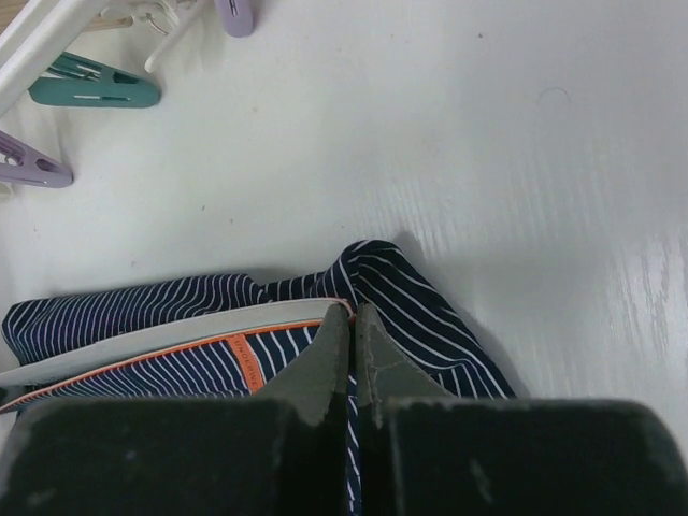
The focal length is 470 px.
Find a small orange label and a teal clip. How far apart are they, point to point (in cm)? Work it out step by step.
Small orange label: pixel (238, 343), depth ≈ 22.0 cm
Teal clip: pixel (89, 85), depth ≈ 23.1 cm
Offset in the image plane ≈ 14.9 cm
Depth offset = 23.1 - 22.0 = 1.1 cm
Straight-line distance = √(offset in the image plane² + depth offset²) = √(14.9² + 1.1²) = 14.9 cm
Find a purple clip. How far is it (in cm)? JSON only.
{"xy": [29, 169], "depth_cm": 27.6}
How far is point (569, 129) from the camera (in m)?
0.17
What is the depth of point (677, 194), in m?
0.15
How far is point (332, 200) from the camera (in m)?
0.21
